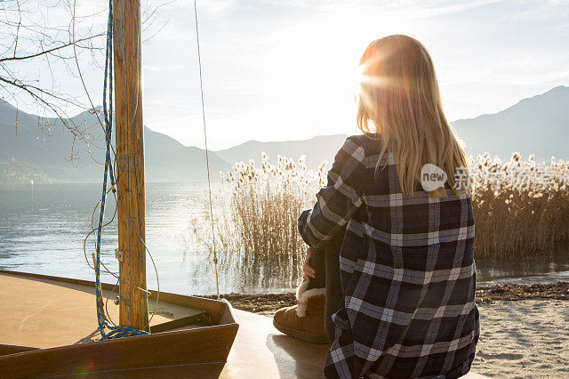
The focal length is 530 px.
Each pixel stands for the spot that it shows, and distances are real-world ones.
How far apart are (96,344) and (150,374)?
203 millimetres

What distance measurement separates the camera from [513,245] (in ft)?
24.9

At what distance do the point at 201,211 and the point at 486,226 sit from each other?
12.6 meters

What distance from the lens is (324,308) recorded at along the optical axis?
2.00 meters

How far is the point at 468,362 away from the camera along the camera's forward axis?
168 centimetres

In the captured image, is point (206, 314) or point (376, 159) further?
point (206, 314)

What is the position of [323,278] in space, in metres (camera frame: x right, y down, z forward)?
(0.14, 0.32, 1.93)

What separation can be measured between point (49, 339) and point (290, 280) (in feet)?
14.7

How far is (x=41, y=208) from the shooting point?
2465cm

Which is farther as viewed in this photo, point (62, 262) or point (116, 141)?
point (62, 262)

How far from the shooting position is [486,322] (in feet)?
12.0

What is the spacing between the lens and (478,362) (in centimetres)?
268

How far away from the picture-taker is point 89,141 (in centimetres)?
346

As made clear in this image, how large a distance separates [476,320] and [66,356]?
50.8 inches

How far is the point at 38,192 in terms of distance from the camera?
49.3 m

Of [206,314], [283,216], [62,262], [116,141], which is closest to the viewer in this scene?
[116,141]

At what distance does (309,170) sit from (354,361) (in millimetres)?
6232

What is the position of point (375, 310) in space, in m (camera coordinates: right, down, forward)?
(0.26, 0.34, 1.53)

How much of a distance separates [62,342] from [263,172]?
5954 millimetres

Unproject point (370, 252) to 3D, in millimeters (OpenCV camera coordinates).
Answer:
(252, 185, 1571)

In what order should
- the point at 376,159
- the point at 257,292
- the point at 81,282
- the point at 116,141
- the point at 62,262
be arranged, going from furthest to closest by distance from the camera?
the point at 62,262 → the point at 257,292 → the point at 81,282 → the point at 116,141 → the point at 376,159

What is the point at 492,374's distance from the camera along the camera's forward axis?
247cm

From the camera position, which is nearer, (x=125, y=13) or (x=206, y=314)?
(x=125, y=13)
